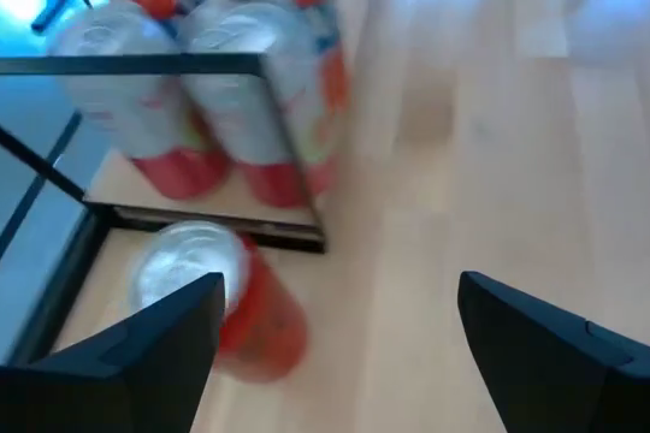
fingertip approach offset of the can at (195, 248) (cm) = 6.4
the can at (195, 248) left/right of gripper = left
